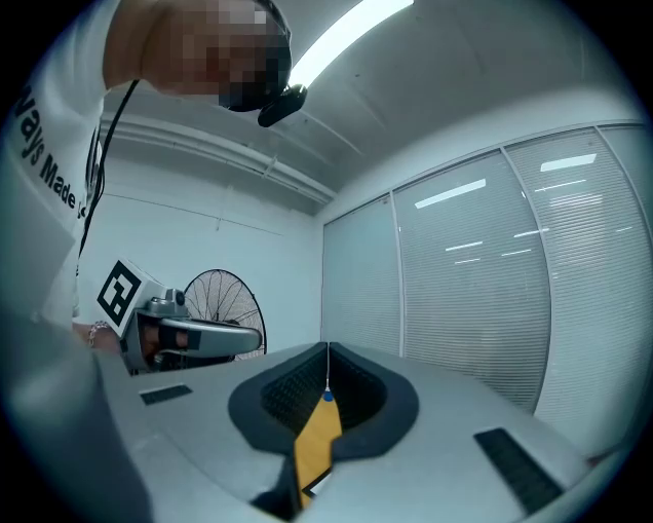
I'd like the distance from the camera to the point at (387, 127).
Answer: 5.4 ft
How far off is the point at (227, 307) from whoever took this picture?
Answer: 2.9 ft
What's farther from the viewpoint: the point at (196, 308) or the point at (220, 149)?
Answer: The point at (220, 149)
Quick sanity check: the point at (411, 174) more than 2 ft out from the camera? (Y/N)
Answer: Y
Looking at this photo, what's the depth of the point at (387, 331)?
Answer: 4.2 ft
